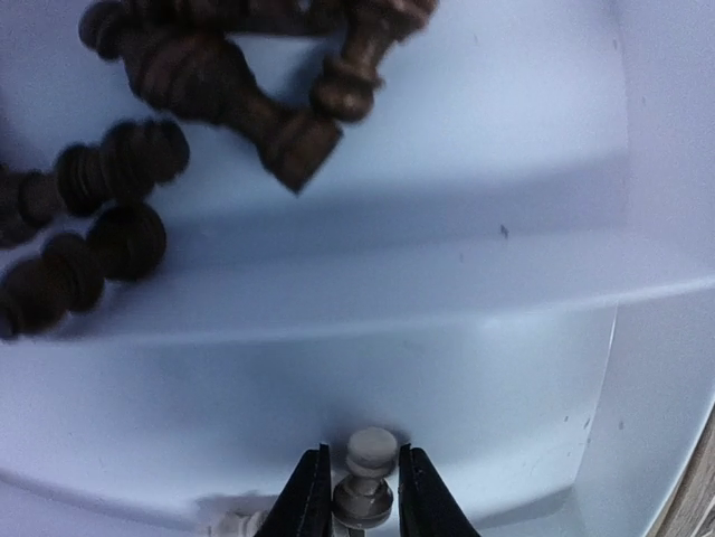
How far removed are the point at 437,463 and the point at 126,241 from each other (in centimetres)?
9.4

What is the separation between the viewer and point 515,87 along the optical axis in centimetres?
6.7

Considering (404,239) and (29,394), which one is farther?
(29,394)

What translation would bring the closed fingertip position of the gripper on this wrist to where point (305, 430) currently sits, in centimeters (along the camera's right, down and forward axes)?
(-1.5, -1.0, 0.1)

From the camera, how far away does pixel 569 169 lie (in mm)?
72

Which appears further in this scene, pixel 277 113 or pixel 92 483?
pixel 92 483

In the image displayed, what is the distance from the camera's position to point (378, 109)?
0.229ft

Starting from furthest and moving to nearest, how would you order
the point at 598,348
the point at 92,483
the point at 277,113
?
the point at 92,483 > the point at 598,348 > the point at 277,113

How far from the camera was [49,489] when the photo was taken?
0.387ft

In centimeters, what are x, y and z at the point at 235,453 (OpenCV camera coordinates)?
(-3.5, 5.2, 9.9)

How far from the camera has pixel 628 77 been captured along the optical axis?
0.06 metres

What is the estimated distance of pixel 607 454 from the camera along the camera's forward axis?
8.5cm

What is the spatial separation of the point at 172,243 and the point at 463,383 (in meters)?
0.07

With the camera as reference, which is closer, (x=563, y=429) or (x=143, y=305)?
(x=143, y=305)

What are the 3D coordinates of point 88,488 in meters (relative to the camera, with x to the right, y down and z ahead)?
(-0.106, 0.086, 0.113)

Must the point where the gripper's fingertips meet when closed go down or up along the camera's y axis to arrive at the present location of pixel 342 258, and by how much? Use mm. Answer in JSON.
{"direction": "up", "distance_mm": 53}

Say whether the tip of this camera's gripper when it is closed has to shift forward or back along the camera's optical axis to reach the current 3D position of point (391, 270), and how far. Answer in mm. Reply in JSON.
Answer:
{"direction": "back", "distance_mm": 22}

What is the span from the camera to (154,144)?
0.06 meters

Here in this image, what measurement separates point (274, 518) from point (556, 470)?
0.09 meters

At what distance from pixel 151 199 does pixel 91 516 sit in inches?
5.57

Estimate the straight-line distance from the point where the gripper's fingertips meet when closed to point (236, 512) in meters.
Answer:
0.05

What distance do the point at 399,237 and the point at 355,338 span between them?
2.4cm

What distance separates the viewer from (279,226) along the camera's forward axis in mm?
78

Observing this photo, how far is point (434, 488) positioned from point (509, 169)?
0.07 metres

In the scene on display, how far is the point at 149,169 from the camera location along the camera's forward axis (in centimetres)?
6.4

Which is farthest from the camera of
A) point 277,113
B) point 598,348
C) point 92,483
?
point 92,483

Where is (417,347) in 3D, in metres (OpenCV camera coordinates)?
(0.013, 0.017, 0.086)
